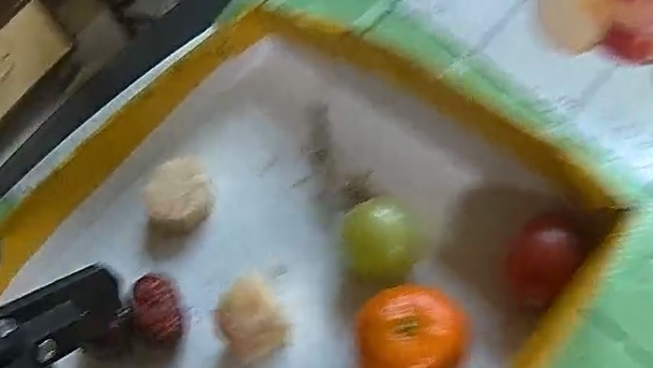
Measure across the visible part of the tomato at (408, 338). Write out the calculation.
True size ≈ 3.4 cm
Opposite edges: (357, 344), (470, 331)
Size in pixels = √((470 − 357)² + (344 − 331)²) = 114 px
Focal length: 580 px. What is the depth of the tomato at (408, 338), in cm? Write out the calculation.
Depth = focal length × true size / size in pixels = 580 × 3.4 / 114 = 17.3 cm
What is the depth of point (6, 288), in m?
0.23
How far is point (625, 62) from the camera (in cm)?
21.3
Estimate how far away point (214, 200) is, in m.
0.24
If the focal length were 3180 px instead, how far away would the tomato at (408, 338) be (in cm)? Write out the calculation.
Depth = focal length × true size / size in pixels = 3180 × 3.4 / 114 = 94.8 cm
